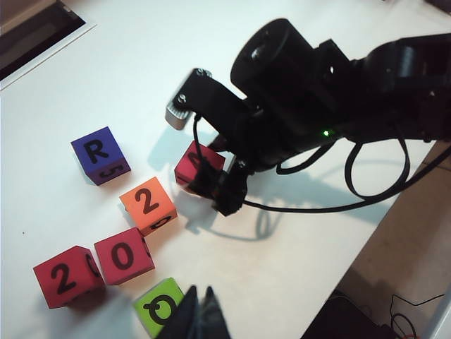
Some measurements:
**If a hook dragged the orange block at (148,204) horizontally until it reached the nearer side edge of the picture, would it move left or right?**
left

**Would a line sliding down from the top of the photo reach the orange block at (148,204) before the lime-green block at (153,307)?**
yes

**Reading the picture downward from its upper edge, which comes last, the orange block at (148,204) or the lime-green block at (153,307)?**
the lime-green block

